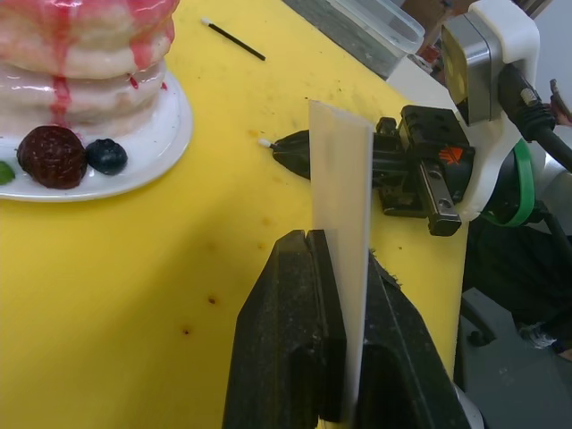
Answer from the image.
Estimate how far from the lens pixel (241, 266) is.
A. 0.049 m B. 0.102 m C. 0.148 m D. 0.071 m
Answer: C.
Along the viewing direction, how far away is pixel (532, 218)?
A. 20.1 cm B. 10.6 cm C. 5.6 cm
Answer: A.
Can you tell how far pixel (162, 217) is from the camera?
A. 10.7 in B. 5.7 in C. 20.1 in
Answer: B.
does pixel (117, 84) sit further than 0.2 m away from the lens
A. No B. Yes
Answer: A.
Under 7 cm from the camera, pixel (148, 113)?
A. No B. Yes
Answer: A.
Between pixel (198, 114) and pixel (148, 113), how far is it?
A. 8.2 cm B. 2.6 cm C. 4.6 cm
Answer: C.
